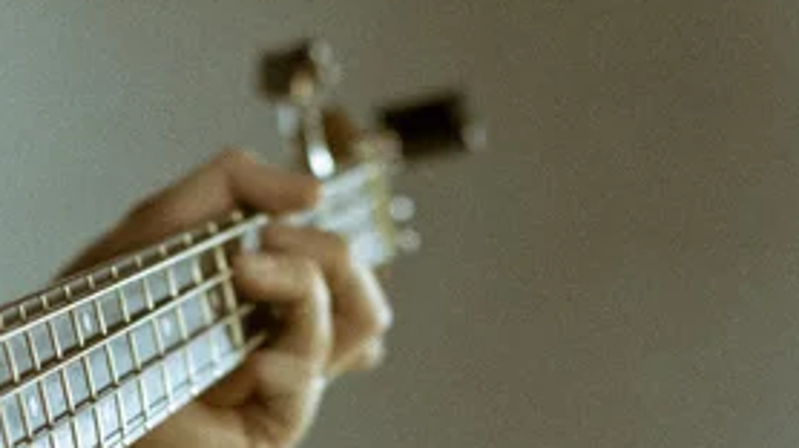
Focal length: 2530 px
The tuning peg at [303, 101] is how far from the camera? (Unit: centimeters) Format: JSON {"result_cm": 95.5}
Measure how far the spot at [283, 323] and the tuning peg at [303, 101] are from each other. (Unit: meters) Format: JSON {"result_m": 0.113}
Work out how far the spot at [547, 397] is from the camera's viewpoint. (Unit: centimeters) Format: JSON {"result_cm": 121.2}
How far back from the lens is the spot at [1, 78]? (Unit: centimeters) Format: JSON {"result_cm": 95.4}
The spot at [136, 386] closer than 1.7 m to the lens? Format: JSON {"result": true}
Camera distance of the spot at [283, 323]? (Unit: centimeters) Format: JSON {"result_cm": 88.7}
